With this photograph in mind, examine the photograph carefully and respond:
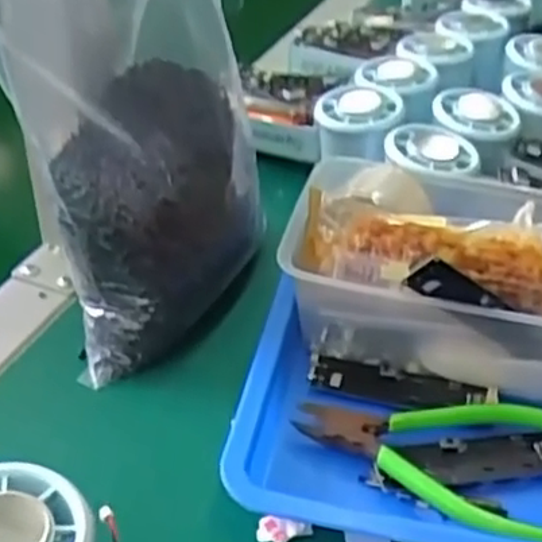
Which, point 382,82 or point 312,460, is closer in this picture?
point 312,460

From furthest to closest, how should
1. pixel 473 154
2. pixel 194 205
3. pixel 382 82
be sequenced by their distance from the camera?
pixel 382 82, pixel 473 154, pixel 194 205

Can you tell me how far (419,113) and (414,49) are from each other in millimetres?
101

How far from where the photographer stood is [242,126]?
1.478 ft

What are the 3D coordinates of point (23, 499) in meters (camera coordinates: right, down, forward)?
(-0.084, 0.078, 0.281)

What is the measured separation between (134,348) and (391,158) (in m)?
0.189

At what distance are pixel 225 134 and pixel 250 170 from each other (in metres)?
0.026

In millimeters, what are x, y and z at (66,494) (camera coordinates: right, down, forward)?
(-71, 78, 288)

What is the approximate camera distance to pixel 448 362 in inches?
15.67

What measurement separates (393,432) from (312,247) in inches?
3.76

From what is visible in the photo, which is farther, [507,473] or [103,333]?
[103,333]

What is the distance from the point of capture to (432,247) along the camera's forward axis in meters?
0.380

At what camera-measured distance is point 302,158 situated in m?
0.558

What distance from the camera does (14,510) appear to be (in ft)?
0.911

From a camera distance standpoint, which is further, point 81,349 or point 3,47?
point 81,349

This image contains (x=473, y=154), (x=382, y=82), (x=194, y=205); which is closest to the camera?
(x=194, y=205)

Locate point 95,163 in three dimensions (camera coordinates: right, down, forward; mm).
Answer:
(-79, -48, 375)

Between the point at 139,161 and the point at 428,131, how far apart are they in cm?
19.6

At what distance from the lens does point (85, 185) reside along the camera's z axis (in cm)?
37.4

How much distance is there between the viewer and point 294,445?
0.386m

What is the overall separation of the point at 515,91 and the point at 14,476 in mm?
411

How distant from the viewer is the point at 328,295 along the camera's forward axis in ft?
1.261

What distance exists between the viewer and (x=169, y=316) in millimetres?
401
